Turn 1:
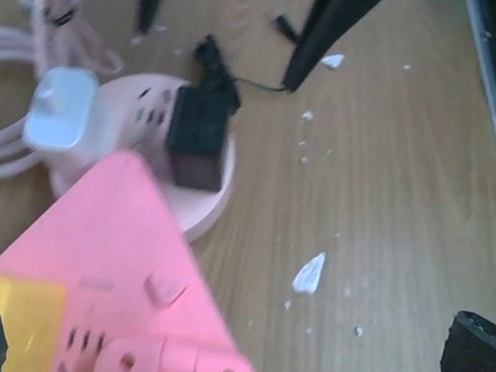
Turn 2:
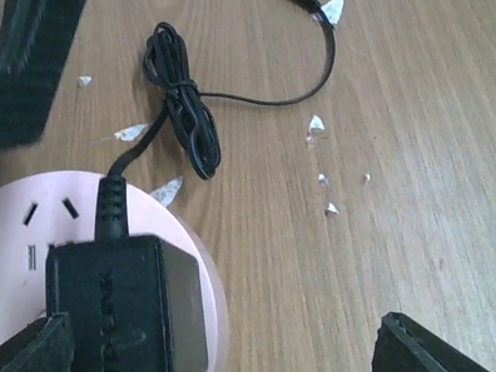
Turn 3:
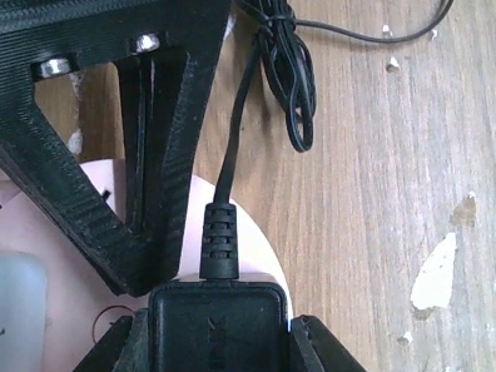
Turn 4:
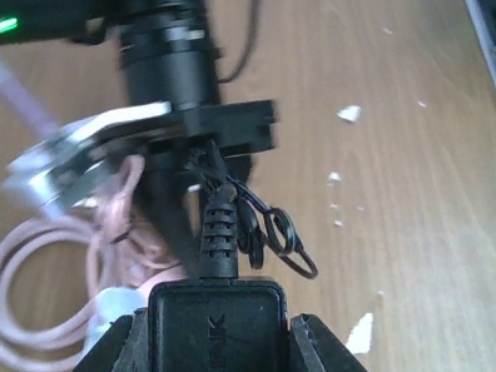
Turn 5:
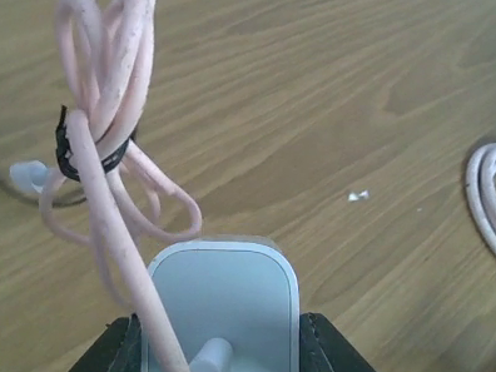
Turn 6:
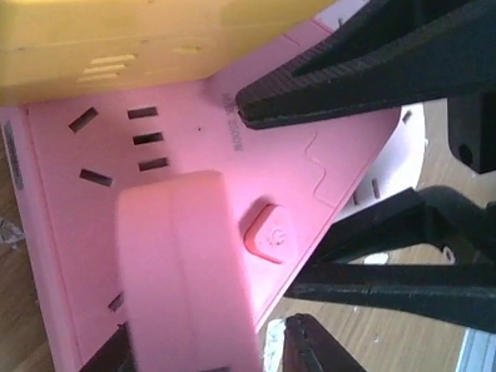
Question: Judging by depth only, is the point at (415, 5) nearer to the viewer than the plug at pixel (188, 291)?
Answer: no

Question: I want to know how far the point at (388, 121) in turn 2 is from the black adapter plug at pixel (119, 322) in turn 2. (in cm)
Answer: The point at (388, 121) in turn 2 and the black adapter plug at pixel (119, 322) in turn 2 are 15.2 cm apart.

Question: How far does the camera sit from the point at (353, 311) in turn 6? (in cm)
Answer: Seen from the camera, the point at (353, 311) in turn 6 lies at a depth of 26.0 cm.

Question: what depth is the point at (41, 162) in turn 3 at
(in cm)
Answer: The estimated depth of the point at (41, 162) in turn 3 from the camera is 9.6 cm.

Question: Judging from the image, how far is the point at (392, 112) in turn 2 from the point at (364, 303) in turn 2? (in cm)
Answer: The Euclidean distance from the point at (392, 112) in turn 2 to the point at (364, 303) in turn 2 measures 8.2 cm.

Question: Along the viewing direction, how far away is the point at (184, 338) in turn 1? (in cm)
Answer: The point at (184, 338) in turn 1 is at a depth of 20.8 cm.

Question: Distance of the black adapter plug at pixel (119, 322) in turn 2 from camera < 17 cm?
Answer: yes

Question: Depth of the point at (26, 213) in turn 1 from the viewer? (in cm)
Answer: From where the picture was taken, the point at (26, 213) in turn 1 is about 27.5 cm away.

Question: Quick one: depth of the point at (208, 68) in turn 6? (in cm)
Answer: The camera is separated from the point at (208, 68) in turn 6 by 11.0 cm.

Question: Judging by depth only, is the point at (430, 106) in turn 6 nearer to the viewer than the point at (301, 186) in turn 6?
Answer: no

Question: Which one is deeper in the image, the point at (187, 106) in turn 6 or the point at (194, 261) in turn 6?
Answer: As for the point at (194, 261) in turn 6 and the point at (187, 106) in turn 6, the farther away is the point at (187, 106) in turn 6.

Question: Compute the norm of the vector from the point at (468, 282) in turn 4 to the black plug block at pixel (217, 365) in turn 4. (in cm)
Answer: The straight-line distance between the point at (468, 282) in turn 4 and the black plug block at pixel (217, 365) in turn 4 is 29.0 cm.

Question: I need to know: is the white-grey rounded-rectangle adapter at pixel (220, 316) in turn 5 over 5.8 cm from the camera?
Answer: yes

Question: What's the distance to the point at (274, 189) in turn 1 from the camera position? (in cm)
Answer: The range from the camera to the point at (274, 189) in turn 1 is 31.2 cm.

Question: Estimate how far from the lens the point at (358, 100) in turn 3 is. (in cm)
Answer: From where the picture was taken, the point at (358, 100) in turn 3 is about 18.2 cm away.

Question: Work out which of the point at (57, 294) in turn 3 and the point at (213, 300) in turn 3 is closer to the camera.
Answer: Depth-wise, of the point at (57, 294) in turn 3 and the point at (213, 300) in turn 3, the nearer is the point at (213, 300) in turn 3.

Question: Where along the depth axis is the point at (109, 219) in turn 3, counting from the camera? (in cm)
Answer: The depth of the point at (109, 219) in turn 3 is 11.3 cm.

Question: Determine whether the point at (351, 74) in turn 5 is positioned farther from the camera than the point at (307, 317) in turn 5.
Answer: yes

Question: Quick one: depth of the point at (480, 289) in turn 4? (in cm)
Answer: In camera coordinates, the point at (480, 289) in turn 4 has a depth of 33.4 cm.

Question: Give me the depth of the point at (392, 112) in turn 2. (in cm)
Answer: The camera is separated from the point at (392, 112) in turn 2 by 21.3 cm.

